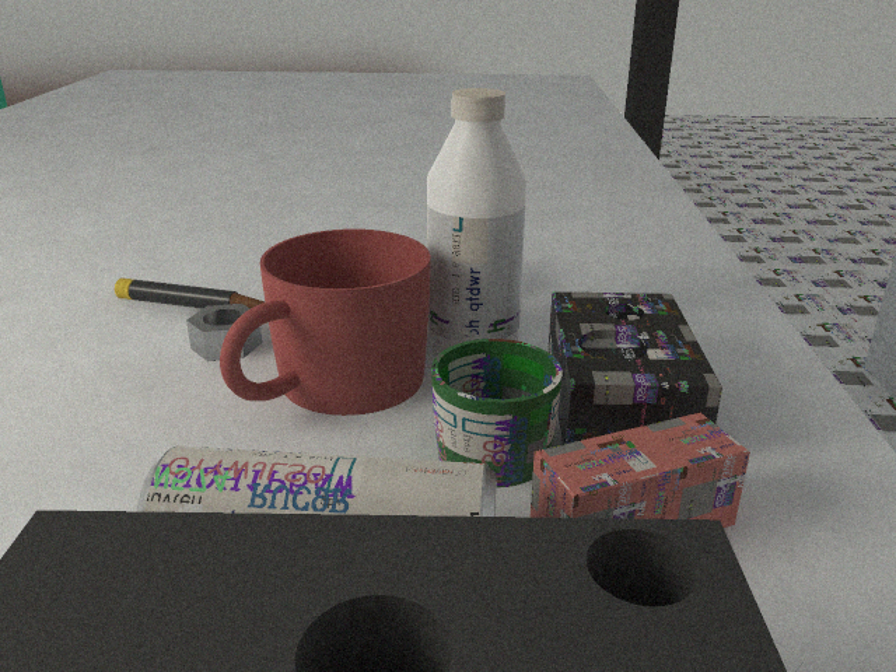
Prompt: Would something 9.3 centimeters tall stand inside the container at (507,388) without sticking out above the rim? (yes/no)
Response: No

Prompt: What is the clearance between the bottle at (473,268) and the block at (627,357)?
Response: About 2.0 centimeters

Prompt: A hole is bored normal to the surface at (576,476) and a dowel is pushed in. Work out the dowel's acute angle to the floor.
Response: About 90°

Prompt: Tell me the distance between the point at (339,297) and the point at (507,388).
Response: About 9.9 centimeters

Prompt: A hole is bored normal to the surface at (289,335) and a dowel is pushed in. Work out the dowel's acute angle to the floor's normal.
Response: About 87°

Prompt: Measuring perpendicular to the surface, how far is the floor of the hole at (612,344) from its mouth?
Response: About 0.5 centimeters

